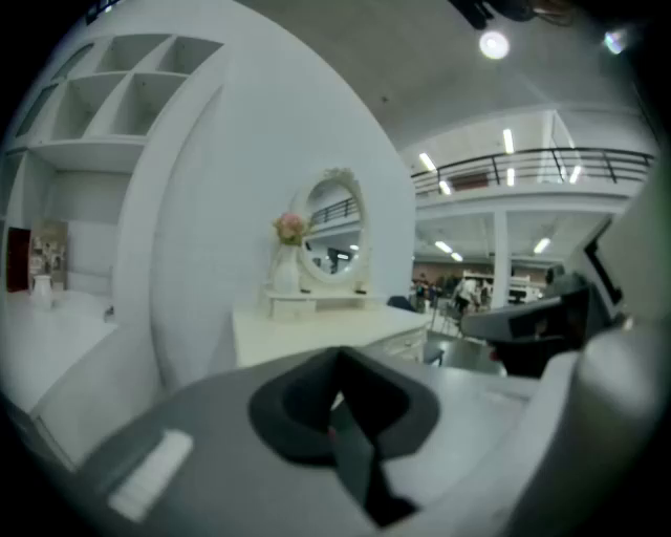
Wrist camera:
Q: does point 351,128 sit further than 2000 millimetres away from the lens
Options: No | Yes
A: No
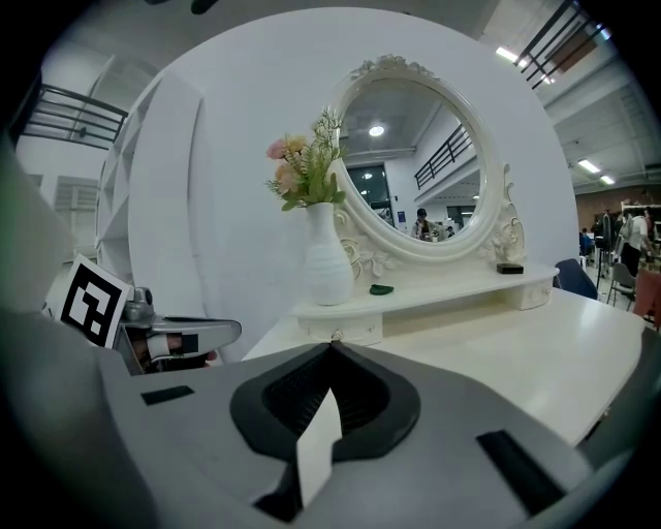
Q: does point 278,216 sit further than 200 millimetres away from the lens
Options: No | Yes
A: Yes
